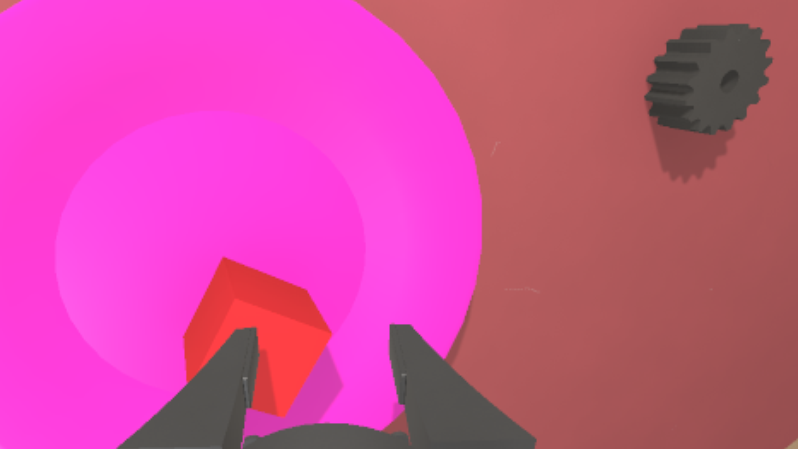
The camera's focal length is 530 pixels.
Before approaching the point at (x=354, y=352), how far must I move horizontally and vertically to be lined up, in cm?
right by 1.7 and down by 5.1
Align with the point at (x=764, y=185): left or right?
right
How far away along the pointing direction is the cube from the gripper fingertips, in cm? Digits only.
1.3
How far is the gear displaced sideways from the gripper fingers, in cm?
right by 17.8
